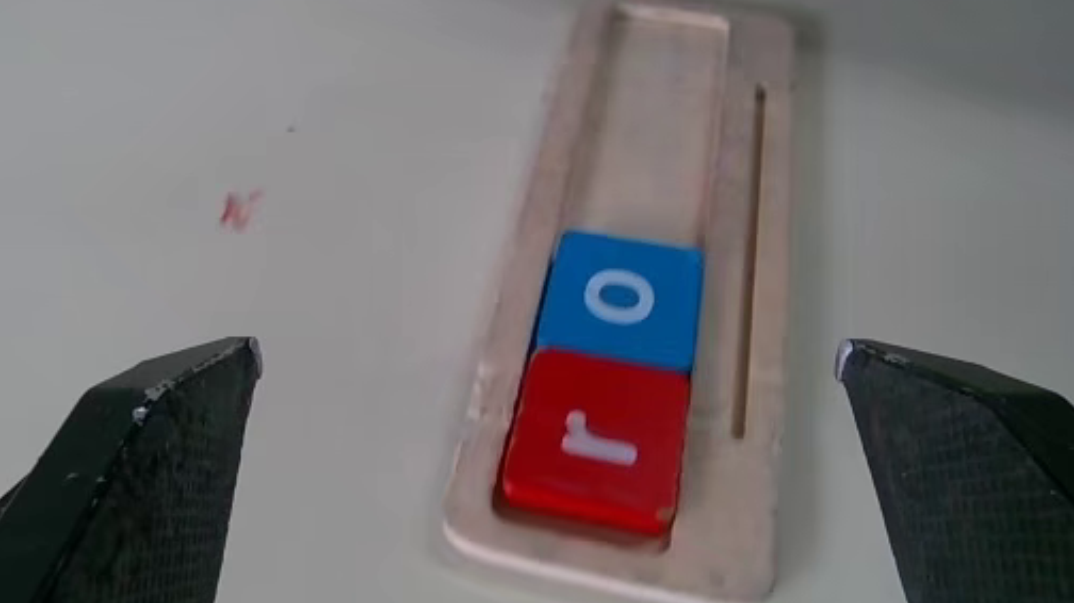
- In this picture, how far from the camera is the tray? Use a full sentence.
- The depth of the tray is 15.5 cm.
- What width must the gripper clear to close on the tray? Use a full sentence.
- The tray has a width of 6.1 cm.
